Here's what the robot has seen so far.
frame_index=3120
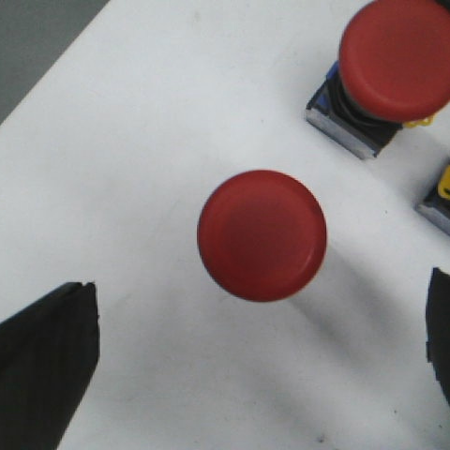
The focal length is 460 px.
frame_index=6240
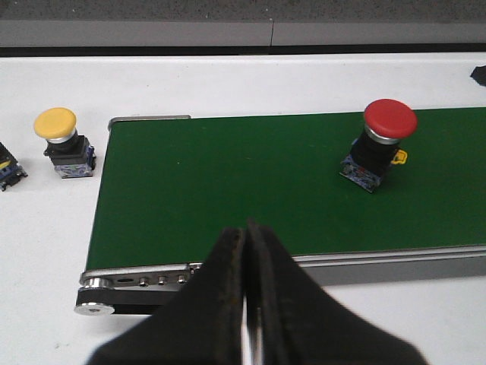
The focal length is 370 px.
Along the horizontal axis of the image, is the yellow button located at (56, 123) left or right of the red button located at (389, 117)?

Left.

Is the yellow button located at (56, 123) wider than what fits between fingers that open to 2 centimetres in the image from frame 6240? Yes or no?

Yes.

